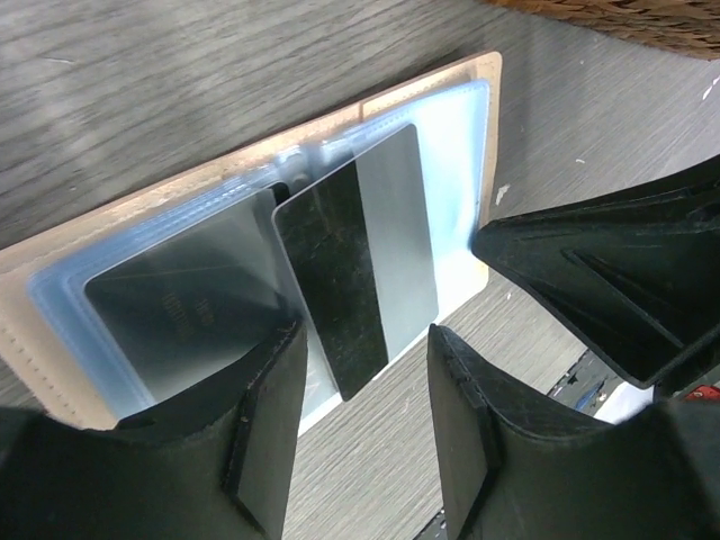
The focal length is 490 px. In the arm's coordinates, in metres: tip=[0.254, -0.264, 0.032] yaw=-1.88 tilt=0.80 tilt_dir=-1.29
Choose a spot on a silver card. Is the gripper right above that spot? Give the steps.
Silver card: at (357, 259)
Going straight down, the gripper lands at: (339, 316)
Offset right in the picture ~ 0.007 m
Offset up in the picture ~ 0.019 m
Picture right, in the arm's axes = (cos(yaw), sin(yaw)) = (cos(-1.88), sin(-1.88)) = (-0.304, -0.953)
Picture up, in the arm's axes = (-sin(yaw), cos(yaw)) = (0.953, -0.304)
Move = offset right * picture right + offset up * picture up = 0.007 * (-0.304, -0.953) + 0.019 * (0.953, -0.304) = (0.016, -0.012) m
Goal = tip + move = (0.254, -0.264) + (0.016, -0.012) = (0.270, -0.276) m
Length of the move = sqrt(0.016**2 + (-0.012)**2) = 0.02000 m
Lined up (within 0.02 m)? 0.02000 >= 0.02, so no
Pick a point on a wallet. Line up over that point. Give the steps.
Wallet: at (7, 305)
Going straight down, the gripper lands at: (339, 316)
Offset right in the picture ~ -0.081 m
Offset up in the picture ~ 0.032 m
Picture right, in the arm's axes = (cos(yaw), sin(yaw)) = (cos(-1.88), sin(-1.88)) = (-0.304, -0.953)
Picture up, in the arm's axes = (-sin(yaw), cos(yaw)) = (0.953, -0.304)
Move = offset right * picture right + offset up * picture up = -0.081 * (-0.304, -0.953) + 0.032 * (0.953, -0.304) = (0.055, 0.067) m
Goal = tip + move = (0.254, -0.264) + (0.055, 0.067) = (0.309, -0.197) m
Length of the move = sqrt(0.055**2 + 0.067**2) = 0.087 m
Already lined up (within 0.02 m)? 0.087 >= 0.02, so no
